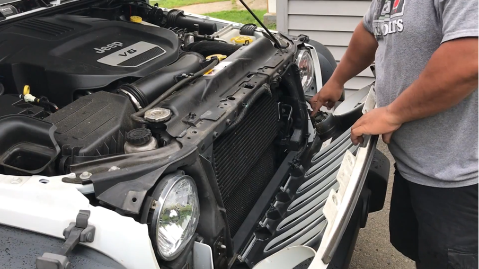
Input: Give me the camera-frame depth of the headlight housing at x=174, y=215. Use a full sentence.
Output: The headlight housing at x=174, y=215 is at a depth of 1.22 meters.
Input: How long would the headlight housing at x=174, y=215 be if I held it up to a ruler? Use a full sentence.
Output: The physical length of the headlight housing at x=174, y=215 comes to roughly 0.19 meters.
